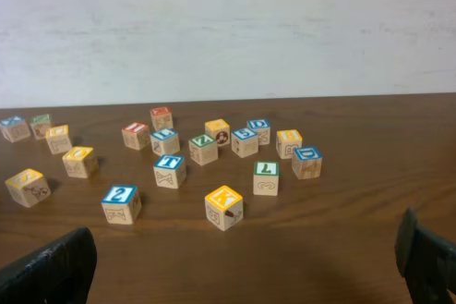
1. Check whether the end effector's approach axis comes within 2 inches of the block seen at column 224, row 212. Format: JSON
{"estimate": false}
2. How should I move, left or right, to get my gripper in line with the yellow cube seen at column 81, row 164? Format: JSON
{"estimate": "left"}
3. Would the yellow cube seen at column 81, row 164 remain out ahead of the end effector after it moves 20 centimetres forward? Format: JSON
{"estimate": true}
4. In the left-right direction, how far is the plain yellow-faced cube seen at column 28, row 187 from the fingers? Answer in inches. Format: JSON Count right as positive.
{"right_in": -9.8}
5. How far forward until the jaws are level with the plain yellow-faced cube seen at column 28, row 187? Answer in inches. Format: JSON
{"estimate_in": 8.6}
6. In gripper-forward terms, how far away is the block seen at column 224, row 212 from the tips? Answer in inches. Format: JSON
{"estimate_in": 7.0}
